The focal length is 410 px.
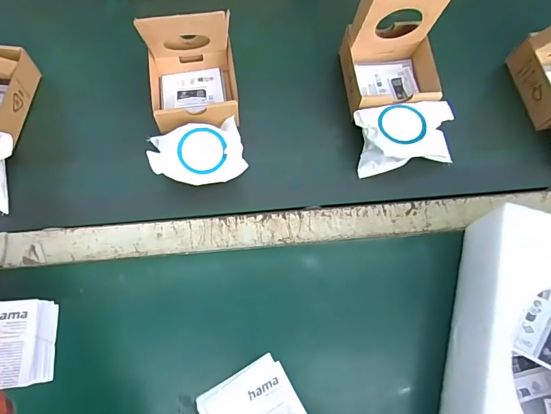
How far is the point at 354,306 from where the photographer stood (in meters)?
0.43

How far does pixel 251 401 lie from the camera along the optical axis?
357mm

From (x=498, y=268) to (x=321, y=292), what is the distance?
0.16 m

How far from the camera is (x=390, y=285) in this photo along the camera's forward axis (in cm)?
44.6

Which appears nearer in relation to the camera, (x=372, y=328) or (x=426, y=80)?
(x=372, y=328)

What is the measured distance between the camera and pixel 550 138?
0.51 metres

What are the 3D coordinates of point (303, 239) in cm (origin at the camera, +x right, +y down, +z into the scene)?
(3.0, 3.5, 45.2)

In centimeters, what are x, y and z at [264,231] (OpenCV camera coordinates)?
(-1.2, 2.7, 45.2)

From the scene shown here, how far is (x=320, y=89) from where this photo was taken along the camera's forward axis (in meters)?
0.55

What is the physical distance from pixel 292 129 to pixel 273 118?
0.03 m

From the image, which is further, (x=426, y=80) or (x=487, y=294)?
(x=426, y=80)

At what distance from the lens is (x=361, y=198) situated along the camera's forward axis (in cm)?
49.6

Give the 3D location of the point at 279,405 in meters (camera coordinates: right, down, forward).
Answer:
(0.003, 0.173, 0.362)

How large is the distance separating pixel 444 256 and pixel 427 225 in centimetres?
3.8

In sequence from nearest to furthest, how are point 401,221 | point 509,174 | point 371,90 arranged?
point 401,221 → point 371,90 → point 509,174

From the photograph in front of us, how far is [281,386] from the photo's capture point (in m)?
0.37

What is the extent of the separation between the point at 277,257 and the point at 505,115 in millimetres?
380

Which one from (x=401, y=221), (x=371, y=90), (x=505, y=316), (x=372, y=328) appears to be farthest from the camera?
(x=371, y=90)

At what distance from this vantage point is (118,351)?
0.40 meters

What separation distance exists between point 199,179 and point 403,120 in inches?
9.49

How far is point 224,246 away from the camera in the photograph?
44.4 cm

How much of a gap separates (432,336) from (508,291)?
0.10m

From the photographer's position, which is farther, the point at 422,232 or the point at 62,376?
the point at 422,232
